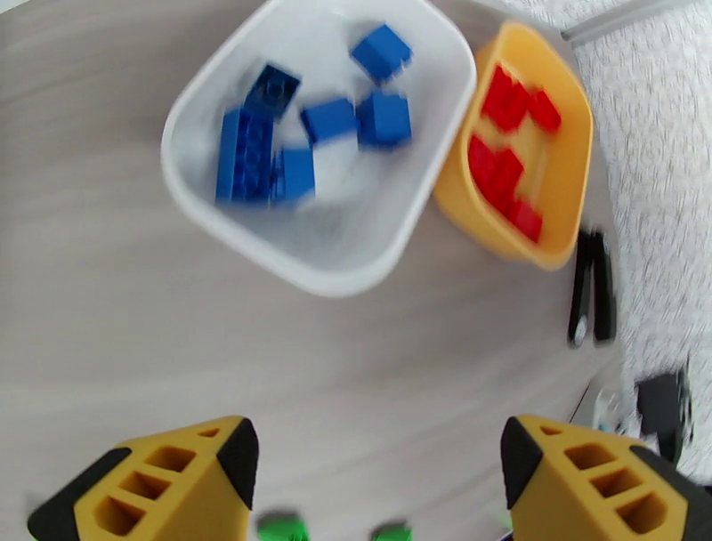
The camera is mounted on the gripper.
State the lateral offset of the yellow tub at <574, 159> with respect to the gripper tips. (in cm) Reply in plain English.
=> In the left-right direction, the yellow tub at <574, 159> is displaced from the claw by 23.1 centimetres to the right.
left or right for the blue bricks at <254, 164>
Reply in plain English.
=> The blue bricks at <254, 164> lies to the gripper's left.
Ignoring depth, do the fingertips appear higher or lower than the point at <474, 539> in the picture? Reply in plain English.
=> The fingertips are higher in the picture.
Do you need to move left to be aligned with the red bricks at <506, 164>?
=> no
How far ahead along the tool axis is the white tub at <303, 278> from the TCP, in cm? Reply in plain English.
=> Counting only the direction the gripper points, the white tub at <303, 278> is ahead of the jaw tips by 11.9 centimetres.
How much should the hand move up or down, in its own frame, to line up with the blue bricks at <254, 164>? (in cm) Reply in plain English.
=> For the arm to point straight at the blue bricks at <254, 164>, its up/down shift in the end effector's frame is 3.5 centimetres up.
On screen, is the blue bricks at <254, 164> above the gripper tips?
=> Yes.
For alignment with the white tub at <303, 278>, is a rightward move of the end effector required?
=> no
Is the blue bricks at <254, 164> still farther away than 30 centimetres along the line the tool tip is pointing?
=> no
